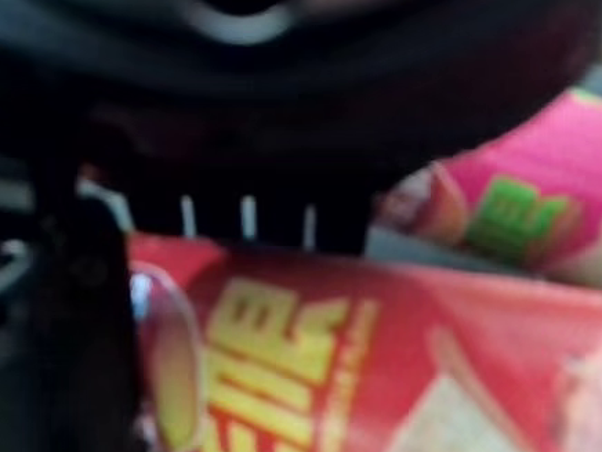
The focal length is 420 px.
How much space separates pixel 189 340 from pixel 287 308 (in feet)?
0.066

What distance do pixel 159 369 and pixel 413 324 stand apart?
49mm

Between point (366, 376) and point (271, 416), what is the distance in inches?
0.72

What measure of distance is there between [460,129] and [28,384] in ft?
0.228

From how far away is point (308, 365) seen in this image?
6.8cm

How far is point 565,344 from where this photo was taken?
61 millimetres

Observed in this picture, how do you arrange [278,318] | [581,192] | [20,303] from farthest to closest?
[581,192] → [278,318] → [20,303]

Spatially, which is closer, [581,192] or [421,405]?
[421,405]

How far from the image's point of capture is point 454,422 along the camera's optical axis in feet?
0.198

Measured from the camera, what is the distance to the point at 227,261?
3.29 inches

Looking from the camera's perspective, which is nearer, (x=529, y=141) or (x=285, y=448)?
(x=285, y=448)

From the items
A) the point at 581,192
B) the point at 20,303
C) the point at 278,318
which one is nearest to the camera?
the point at 20,303

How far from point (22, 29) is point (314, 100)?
0.030 metres

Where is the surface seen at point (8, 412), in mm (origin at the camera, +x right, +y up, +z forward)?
(-44, -28, 57)

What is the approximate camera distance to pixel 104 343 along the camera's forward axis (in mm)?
65

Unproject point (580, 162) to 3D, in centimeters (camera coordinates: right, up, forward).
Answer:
(8.5, 1.8, 13.7)

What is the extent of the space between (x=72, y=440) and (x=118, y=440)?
0.034 feet

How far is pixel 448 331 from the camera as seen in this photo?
0.215 feet

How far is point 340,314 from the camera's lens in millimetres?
71

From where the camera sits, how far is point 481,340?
6.4 centimetres

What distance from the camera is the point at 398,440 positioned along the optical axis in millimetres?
62

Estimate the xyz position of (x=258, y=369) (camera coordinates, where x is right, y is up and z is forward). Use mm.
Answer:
(-7, -26, 71)
